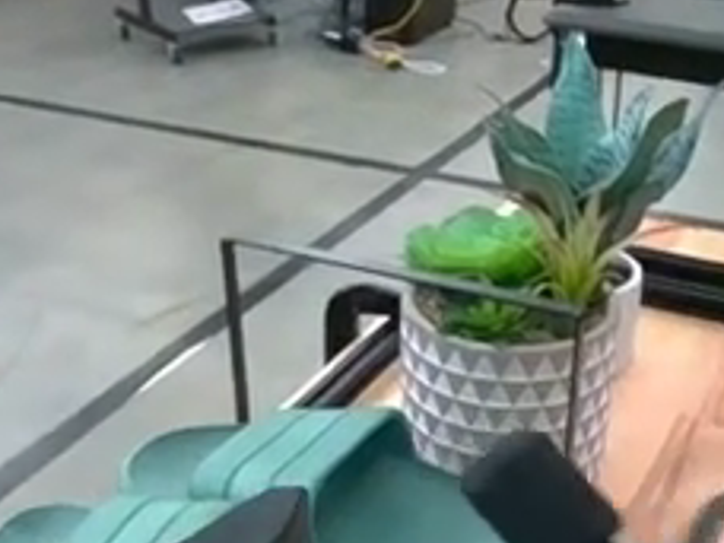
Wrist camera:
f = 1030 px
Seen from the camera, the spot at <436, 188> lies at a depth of 332.6 centimeters.
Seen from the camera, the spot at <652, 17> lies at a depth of 131.1 centimeters.
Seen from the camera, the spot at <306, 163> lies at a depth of 351.5 centimeters.
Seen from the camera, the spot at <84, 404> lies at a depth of 234.7 centimeters.
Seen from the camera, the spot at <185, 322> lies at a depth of 264.6 centimeters.
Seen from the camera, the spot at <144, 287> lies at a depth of 281.4 centimeters.
